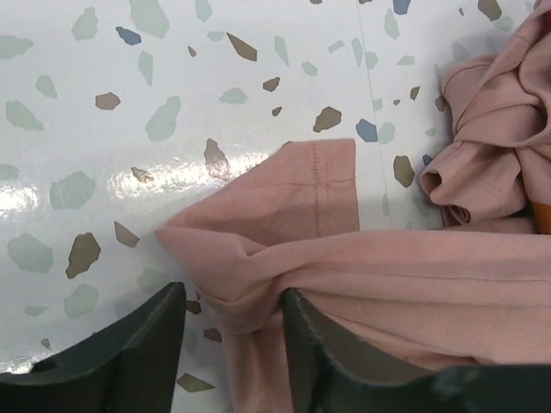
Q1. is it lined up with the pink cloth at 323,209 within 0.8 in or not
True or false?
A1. false

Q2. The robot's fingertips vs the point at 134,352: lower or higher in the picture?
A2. higher

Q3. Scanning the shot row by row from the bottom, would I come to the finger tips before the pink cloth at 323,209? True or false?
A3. true

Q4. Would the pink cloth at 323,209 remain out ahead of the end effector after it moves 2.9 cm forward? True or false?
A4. true

